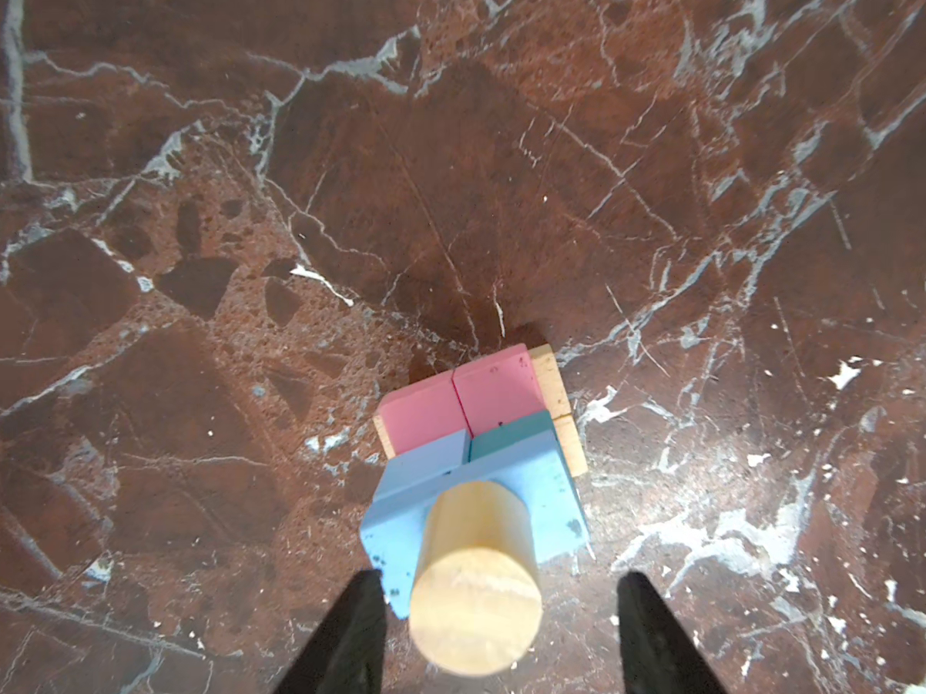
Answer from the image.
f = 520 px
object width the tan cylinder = 2.7 centimetres
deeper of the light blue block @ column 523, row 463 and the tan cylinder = the light blue block
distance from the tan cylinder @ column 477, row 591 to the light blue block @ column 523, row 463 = 3.7 centimetres
